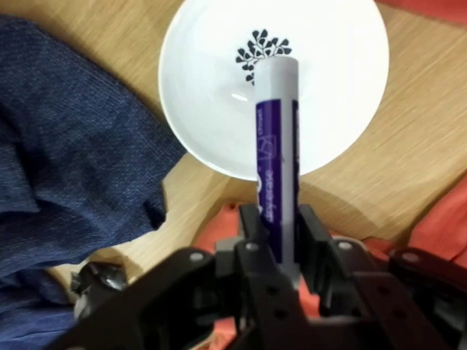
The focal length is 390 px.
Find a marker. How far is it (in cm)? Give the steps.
Location: (272, 138)
Edge pixels: (256, 169), (298, 168)
Span in the image = √((298 - 256)² + (169 - 168)²) = 42 px
True span ≈ 1.6 cm
Depth = focal length · true span / span in the image = 390 · 1.6 / 42 = 14.9 cm
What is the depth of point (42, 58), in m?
0.306
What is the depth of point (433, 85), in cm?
32.0
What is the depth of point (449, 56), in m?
0.307
